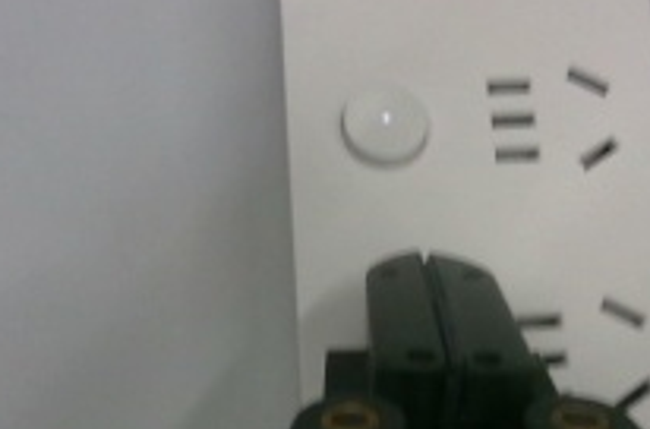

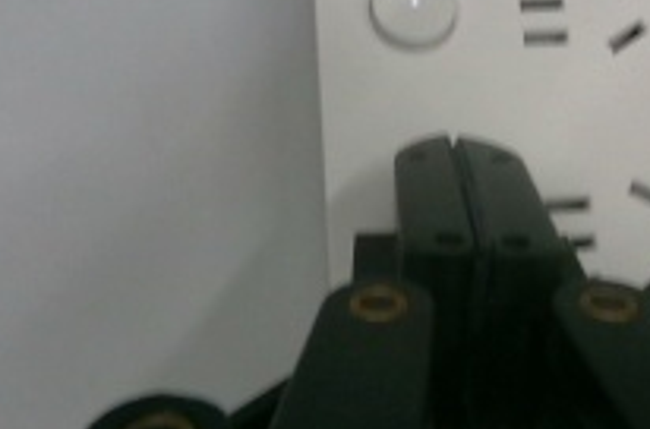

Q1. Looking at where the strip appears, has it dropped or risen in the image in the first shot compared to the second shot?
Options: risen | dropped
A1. dropped

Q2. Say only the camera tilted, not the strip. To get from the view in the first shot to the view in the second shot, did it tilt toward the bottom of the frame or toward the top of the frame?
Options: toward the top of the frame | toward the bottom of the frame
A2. toward the bottom of the frame

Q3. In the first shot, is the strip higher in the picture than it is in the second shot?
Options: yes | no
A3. no

